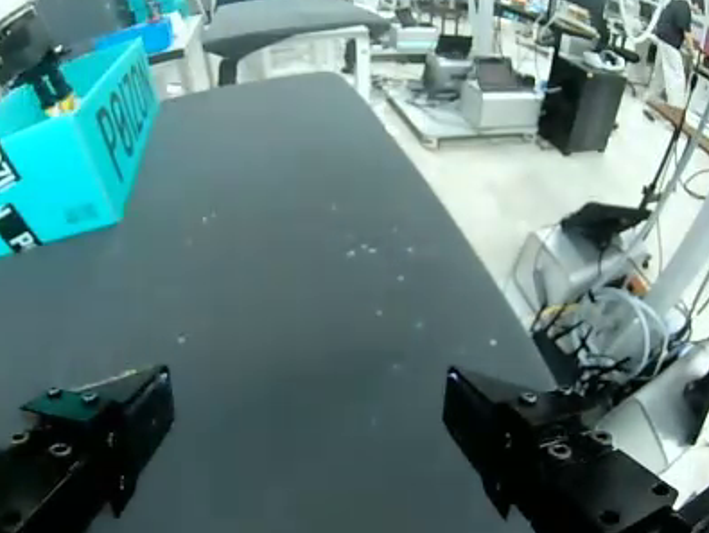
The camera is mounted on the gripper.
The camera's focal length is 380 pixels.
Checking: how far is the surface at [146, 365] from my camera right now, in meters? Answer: It's roughly 0.279 meters from the lens.
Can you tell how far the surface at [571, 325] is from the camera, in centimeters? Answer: Looks like 92.8 centimeters.
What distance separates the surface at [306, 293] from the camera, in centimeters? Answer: Around 33.7 centimeters.
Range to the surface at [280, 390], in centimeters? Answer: About 27.4 centimeters.
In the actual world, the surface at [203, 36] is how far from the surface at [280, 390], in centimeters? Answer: I get 139.4 centimeters.
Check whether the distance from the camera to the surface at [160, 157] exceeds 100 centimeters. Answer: No.
